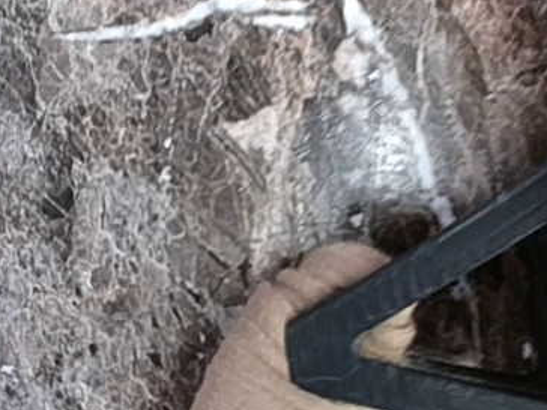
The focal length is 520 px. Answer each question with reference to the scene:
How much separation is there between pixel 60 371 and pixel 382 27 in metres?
0.135

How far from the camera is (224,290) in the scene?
136mm

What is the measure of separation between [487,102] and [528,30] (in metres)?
0.034

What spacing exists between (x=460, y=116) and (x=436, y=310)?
5.9 cm

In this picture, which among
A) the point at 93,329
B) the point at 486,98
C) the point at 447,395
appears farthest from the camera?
the point at 486,98

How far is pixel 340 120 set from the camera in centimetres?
14.3

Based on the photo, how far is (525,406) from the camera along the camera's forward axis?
89 millimetres

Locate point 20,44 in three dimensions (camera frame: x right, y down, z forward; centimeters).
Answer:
(-7.3, -4.8, 13.3)

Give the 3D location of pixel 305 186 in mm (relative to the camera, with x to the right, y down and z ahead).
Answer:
(9, -5, 140)

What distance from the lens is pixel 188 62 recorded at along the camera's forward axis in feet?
0.455

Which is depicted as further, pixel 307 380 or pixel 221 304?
pixel 221 304

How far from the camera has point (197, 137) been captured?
138 millimetres

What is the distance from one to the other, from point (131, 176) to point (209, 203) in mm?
22

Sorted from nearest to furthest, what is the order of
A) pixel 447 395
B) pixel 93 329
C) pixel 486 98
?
pixel 447 395, pixel 93 329, pixel 486 98

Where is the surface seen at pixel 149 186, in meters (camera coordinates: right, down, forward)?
(-0.033, -0.005, 0.135)

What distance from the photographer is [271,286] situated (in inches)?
4.95

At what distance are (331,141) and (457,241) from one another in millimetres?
54

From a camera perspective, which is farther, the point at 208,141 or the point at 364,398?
the point at 208,141

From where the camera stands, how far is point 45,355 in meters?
0.128

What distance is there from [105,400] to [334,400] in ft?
0.210

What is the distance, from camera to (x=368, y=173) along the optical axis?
14.3 centimetres

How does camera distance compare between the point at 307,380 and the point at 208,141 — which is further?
the point at 208,141

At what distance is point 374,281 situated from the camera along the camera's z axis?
4.18 inches
